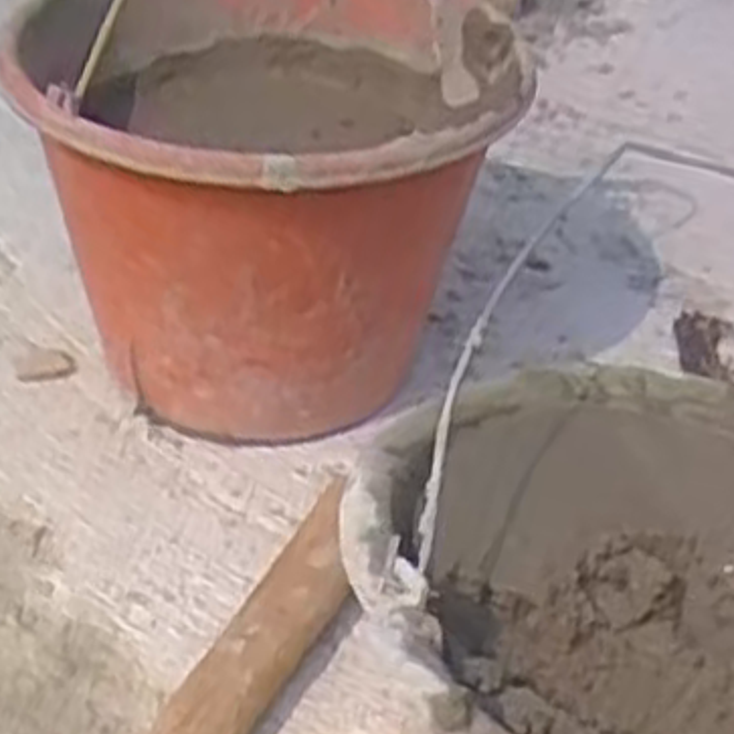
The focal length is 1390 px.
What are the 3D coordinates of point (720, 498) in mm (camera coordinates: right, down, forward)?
(145, 55, 583)

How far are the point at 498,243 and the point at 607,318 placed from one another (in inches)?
4.36

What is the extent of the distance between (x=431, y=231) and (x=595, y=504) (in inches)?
9.28

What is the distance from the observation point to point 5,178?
107.3cm

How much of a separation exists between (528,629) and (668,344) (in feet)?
1.407

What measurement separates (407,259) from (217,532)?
182mm

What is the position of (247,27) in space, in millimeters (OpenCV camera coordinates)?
(-77, -214, 919)

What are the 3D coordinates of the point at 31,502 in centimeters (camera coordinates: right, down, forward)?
(-19.2, 7.7, 78.2)

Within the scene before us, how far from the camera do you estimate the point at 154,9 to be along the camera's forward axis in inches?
36.19

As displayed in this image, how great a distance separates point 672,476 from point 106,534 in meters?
0.324

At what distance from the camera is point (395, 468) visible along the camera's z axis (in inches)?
22.18

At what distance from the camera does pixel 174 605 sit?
2.372 feet

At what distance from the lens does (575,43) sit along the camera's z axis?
127.9 cm

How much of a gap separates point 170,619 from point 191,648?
26 millimetres

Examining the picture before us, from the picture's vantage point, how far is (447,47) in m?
0.868

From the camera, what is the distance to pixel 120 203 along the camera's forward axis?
724mm

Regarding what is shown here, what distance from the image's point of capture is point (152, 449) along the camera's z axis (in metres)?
0.832

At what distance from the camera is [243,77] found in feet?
3.039
